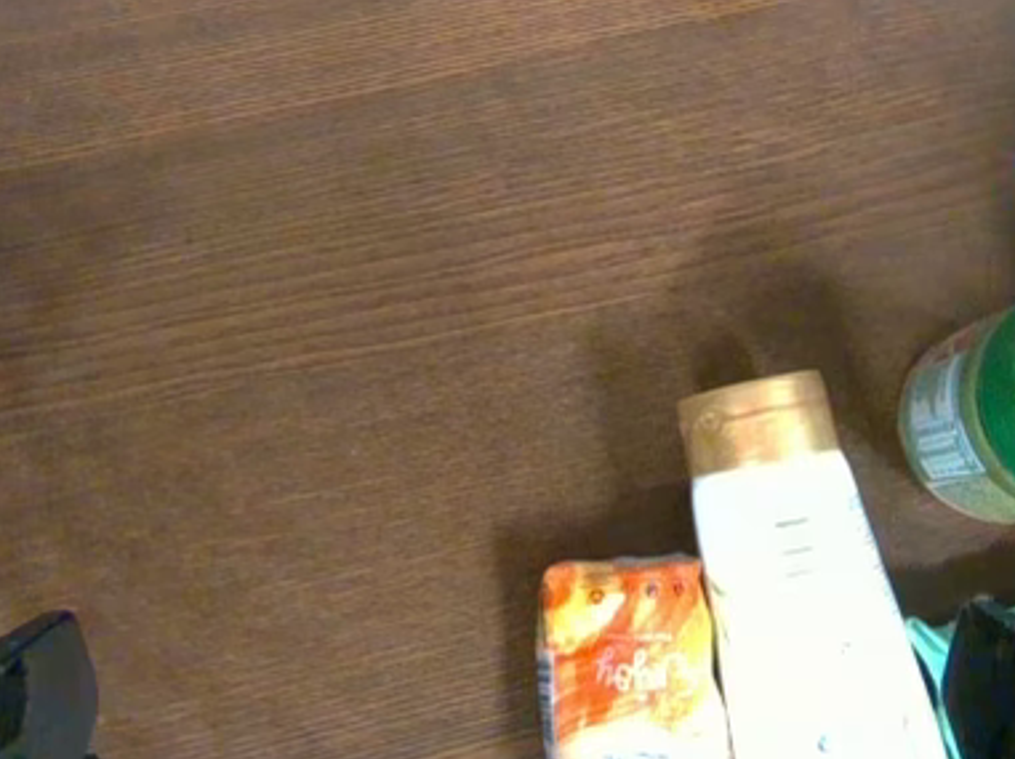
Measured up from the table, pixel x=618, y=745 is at 2.7 cm.
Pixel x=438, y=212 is 0.0 cm above the table.
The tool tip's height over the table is 20.9 cm.
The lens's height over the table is 30.9 cm.
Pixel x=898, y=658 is 3.8 cm above the table.
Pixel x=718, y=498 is 3.3 cm above the table.
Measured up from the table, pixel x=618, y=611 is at 3.0 cm.
